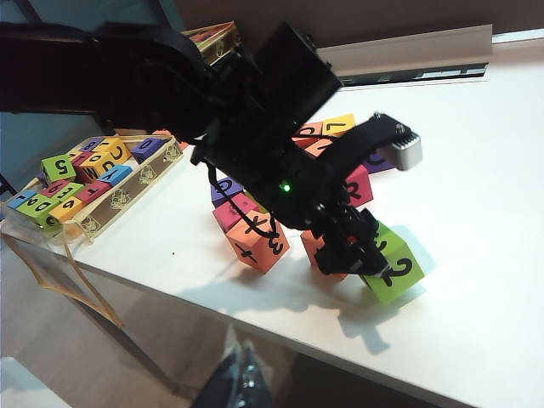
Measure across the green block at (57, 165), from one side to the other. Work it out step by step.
True size ≈ 4.8 cm
Opposite edges: (55, 157), (60, 178)
Size in pixels = sqrt((60 - 55)^2 + (178 - 157)^2) = 22 px
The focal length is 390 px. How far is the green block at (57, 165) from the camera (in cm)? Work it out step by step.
Depth = focal length * true size / size in pixels = 390 * 4.8 / 22 = 85.1 cm
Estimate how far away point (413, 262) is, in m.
0.363
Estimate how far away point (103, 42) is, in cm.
23.4
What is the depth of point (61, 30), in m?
0.240
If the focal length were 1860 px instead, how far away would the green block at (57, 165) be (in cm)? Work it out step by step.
Depth = focal length * true size / size in pixels = 1860 * 4.8 / 22 = 405.8 cm
